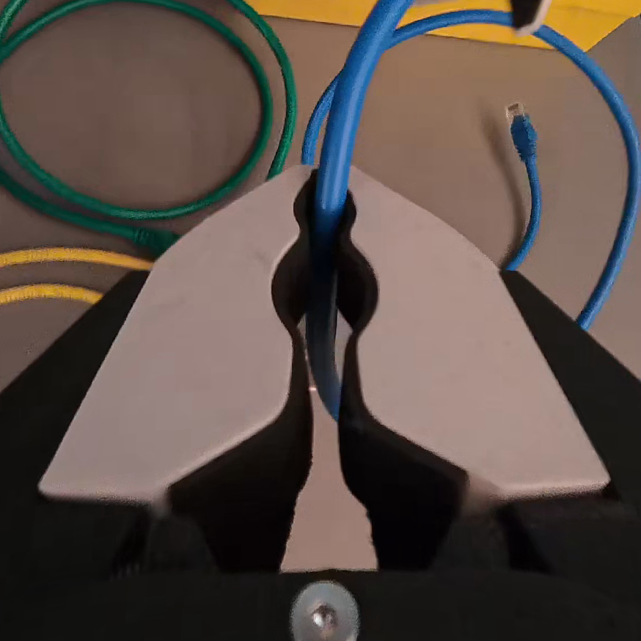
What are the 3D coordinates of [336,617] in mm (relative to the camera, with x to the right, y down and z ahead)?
(2, 25, 58)

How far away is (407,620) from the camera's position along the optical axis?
5.6 cm

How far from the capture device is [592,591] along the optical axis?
0.058 m

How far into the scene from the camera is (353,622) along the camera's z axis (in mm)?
57

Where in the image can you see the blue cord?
(361,83)

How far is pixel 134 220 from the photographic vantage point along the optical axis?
0.310m

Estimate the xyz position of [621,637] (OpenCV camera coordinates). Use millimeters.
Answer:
(25, 25, 55)

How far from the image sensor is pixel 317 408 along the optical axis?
1.058 feet

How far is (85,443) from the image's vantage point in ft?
0.243

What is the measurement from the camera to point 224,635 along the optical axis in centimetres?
5.6

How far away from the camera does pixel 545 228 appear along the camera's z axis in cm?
37.5
